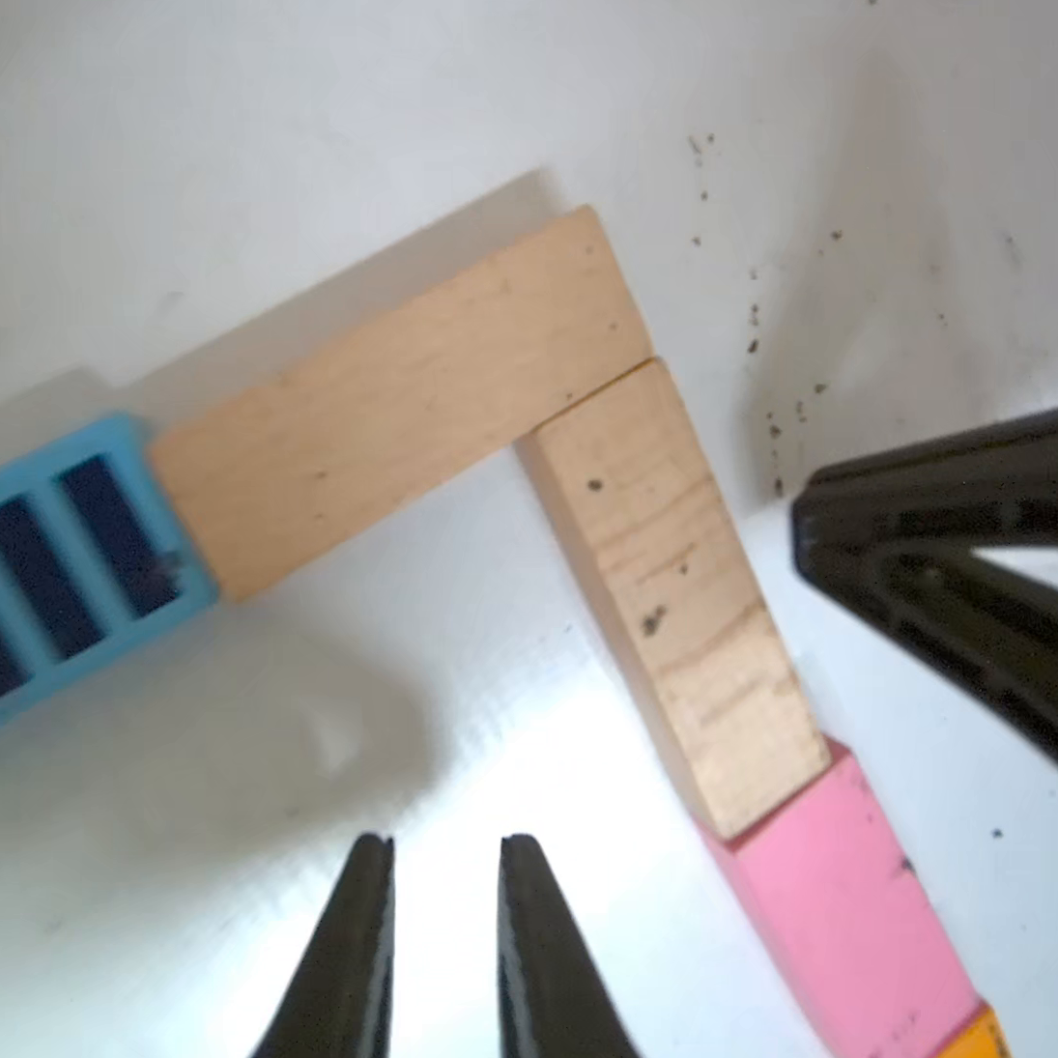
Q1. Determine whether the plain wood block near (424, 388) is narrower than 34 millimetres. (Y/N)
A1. Y

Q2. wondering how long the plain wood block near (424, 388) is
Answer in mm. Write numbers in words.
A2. Seventy-two millimetres

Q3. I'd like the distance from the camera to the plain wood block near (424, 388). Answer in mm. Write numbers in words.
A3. Ninety-three millimetres

